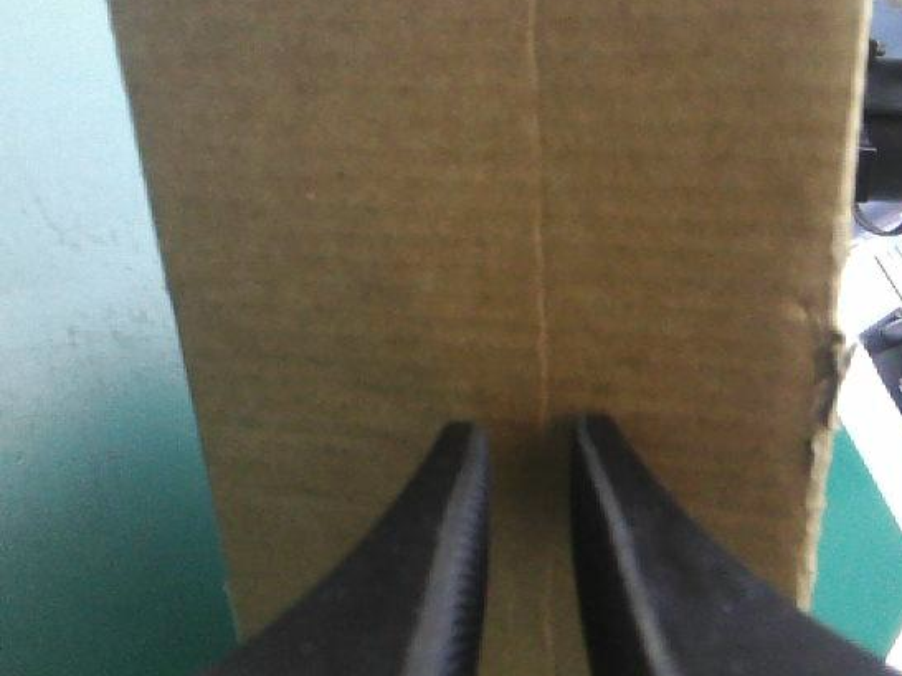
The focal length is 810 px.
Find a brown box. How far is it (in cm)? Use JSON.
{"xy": [504, 169], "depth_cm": 11.4}
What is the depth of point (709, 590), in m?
0.07
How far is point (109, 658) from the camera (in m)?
0.33
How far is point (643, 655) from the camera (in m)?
0.07
